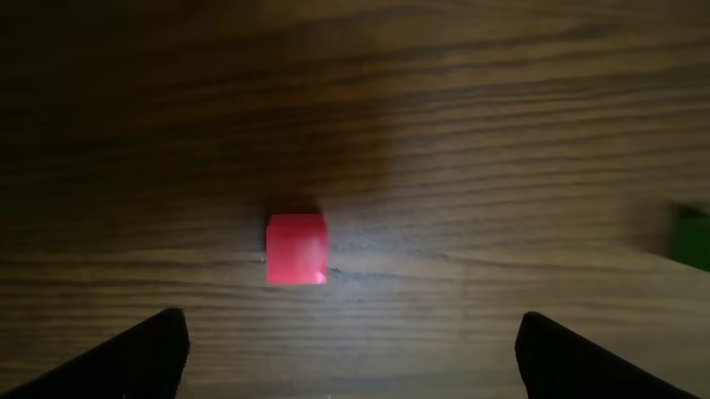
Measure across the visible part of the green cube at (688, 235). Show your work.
Physical size ≈ 2.7 cm
Opposite edges: (688, 216), (688, 264)
Apparent size = 264 - 216 = 48 px
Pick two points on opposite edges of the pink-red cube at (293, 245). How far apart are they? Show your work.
Physical size ≈ 2.7 cm
Opposite edges: (265, 245), (327, 245)
Apparent size = 327 - 265 = 62 px
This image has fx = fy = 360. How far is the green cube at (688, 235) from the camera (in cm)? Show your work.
Depth = focal length · physical size / apparent size = 360 · 2.7 / 48 = 20.3 cm
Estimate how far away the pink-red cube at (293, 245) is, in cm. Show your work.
Depth = focal length · physical size / apparent size = 360 · 2.7 / 62 = 15.7 cm
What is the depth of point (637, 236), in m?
0.208
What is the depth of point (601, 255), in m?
0.206
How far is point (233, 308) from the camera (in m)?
0.181
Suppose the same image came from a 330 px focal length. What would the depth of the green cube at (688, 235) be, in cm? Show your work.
Depth = focal length · physical size / apparent size = 330 · 2.7 / 48 = 18.6 cm
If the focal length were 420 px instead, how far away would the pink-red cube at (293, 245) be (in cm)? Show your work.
Depth = focal length · physical size / apparent size = 420 · 2.7 / 62 = 18.3 cm
